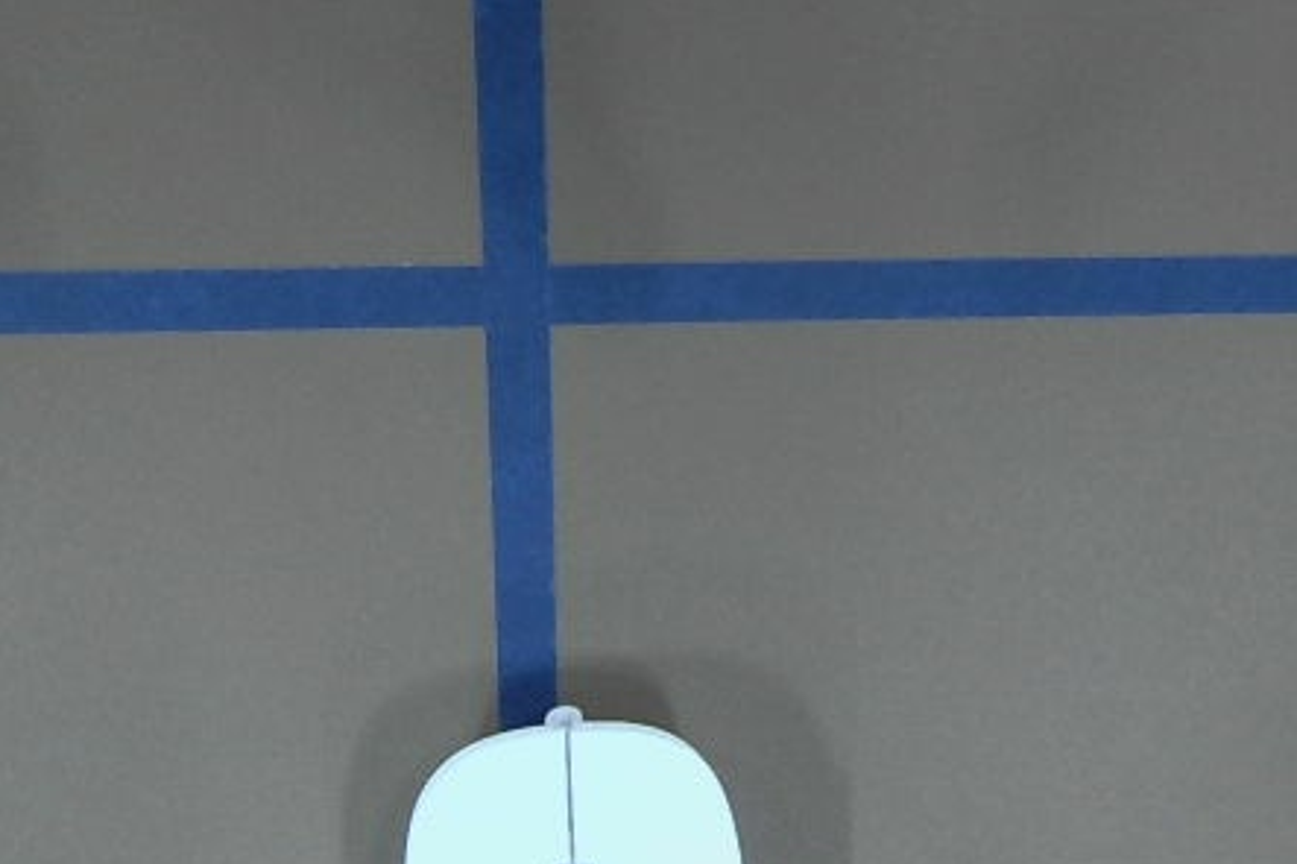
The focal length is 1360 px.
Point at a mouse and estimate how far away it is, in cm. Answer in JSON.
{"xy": [575, 847], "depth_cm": 21.9}
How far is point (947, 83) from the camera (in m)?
0.208
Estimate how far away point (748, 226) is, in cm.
21.2
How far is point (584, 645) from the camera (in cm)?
22.9
